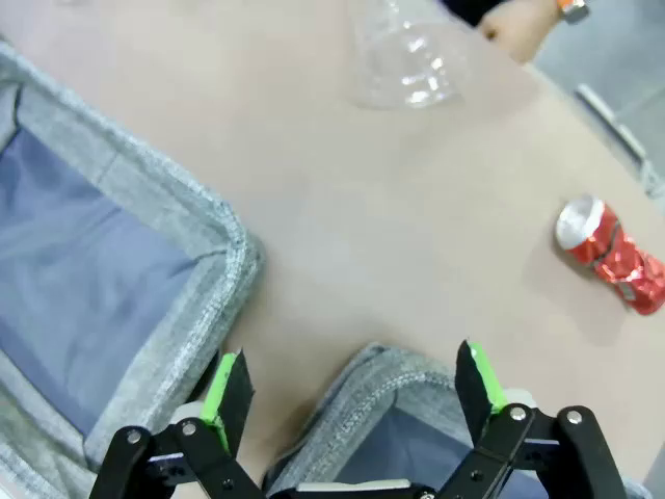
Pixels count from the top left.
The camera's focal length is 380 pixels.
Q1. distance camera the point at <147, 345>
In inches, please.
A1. ~8.9in

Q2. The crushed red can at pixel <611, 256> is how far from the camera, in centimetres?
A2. ~23.5cm

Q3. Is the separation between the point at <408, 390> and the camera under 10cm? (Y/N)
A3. N

